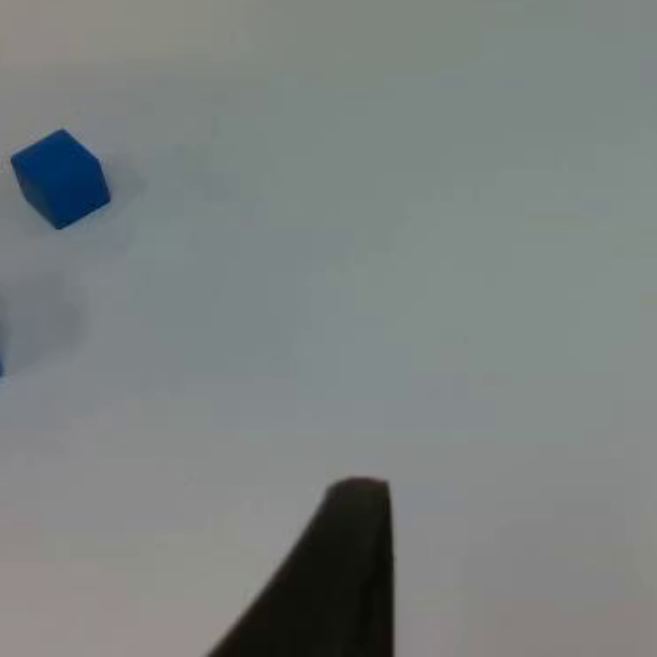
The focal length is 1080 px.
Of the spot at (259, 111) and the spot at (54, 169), the spot at (54, 169) is higher.
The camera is 38.8 cm above the tabletop.
